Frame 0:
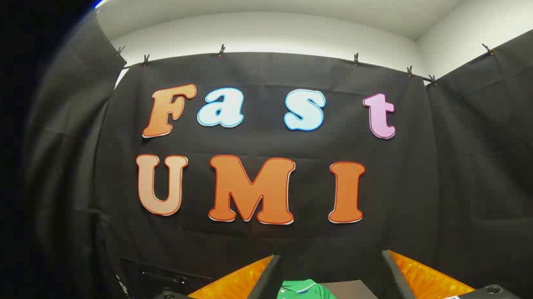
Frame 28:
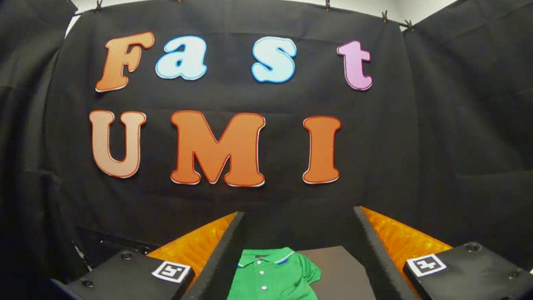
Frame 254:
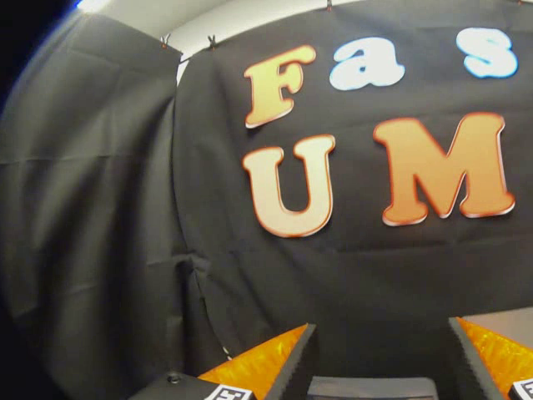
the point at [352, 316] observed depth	717 mm.
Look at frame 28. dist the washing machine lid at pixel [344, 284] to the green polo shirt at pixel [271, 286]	162 mm.
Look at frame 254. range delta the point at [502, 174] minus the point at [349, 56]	-271 mm.
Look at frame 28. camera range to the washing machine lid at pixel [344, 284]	408 mm.
